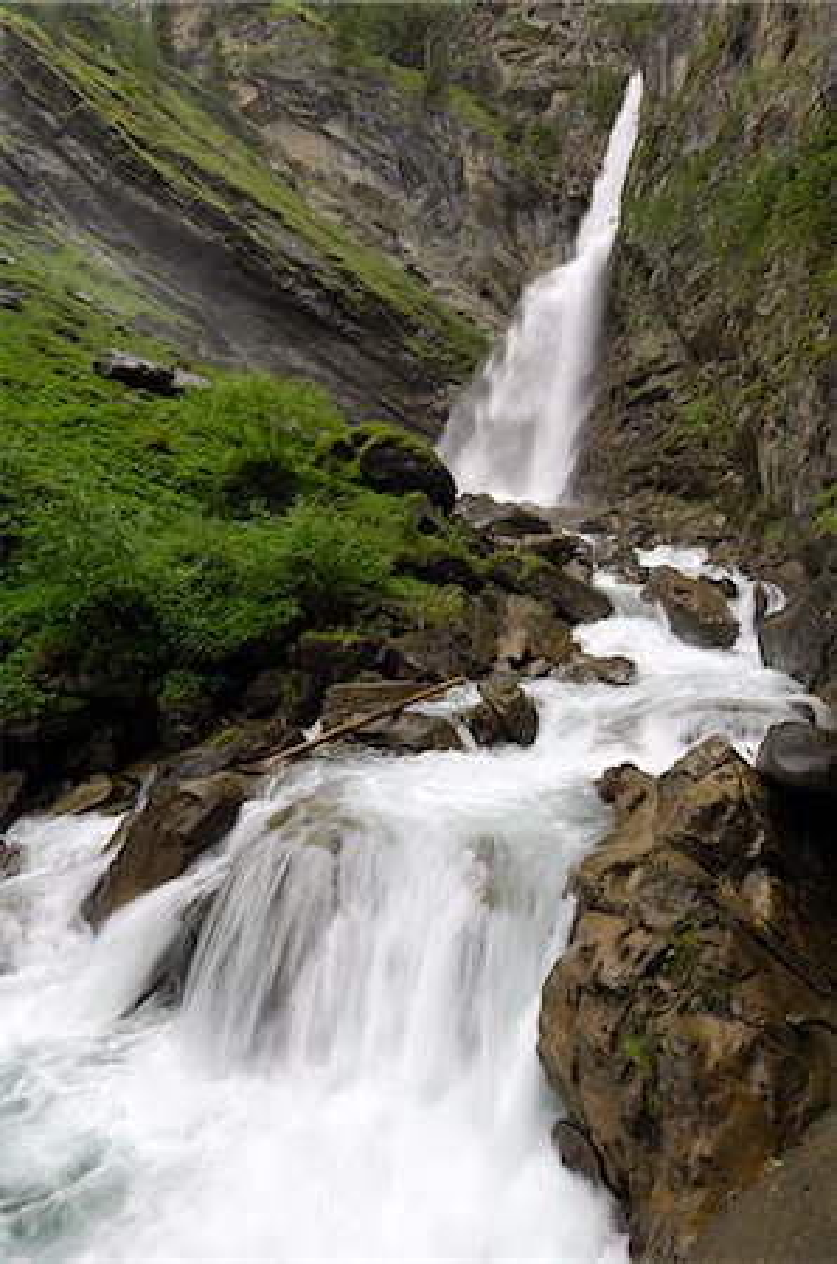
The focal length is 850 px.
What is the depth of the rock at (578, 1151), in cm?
501.4
